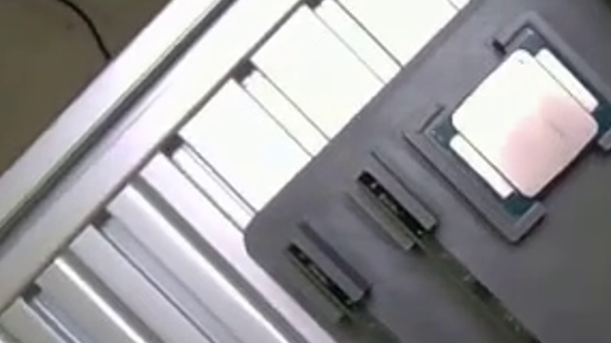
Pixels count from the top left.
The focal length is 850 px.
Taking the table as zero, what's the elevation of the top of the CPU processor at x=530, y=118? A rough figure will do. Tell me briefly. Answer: Its top is 2 cm up.
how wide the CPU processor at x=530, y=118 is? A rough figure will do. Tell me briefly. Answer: Looks like 5 cm.
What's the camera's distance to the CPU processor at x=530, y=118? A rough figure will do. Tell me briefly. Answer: Maybe 30 cm.
